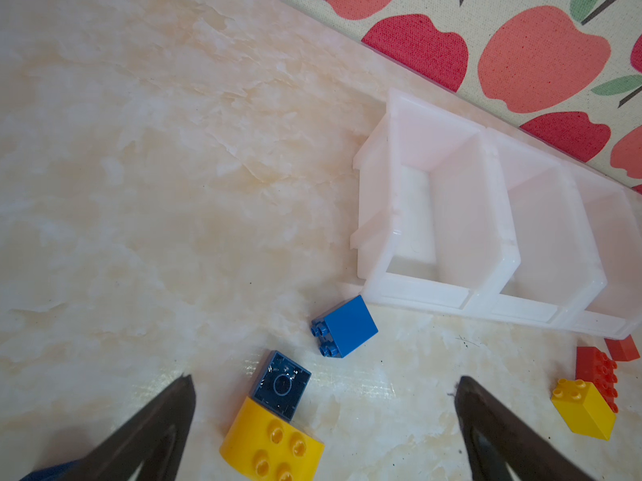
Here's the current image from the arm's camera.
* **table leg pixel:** table leg not found
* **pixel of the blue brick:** (281,385)
